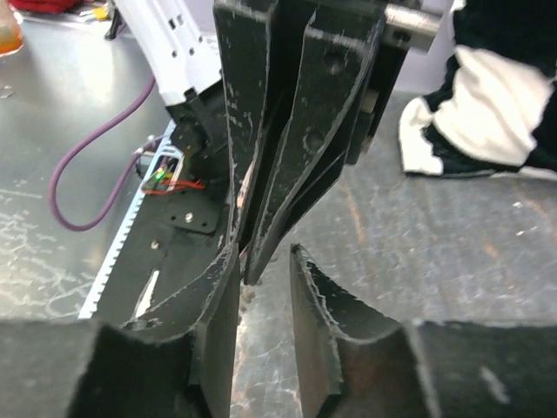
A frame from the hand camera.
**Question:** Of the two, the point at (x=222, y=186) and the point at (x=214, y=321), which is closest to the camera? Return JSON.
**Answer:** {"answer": "point at (x=214, y=321)"}

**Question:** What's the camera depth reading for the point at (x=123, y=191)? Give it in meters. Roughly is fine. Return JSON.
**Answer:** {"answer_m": 0.49}

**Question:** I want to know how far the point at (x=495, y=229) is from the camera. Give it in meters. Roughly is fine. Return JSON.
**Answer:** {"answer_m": 0.50}

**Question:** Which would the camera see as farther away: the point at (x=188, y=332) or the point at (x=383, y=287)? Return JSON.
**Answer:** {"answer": "point at (x=383, y=287)"}

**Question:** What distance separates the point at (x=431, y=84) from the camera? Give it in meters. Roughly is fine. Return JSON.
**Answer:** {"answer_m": 0.66}

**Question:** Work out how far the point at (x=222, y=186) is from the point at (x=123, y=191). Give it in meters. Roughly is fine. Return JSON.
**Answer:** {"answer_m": 0.13}

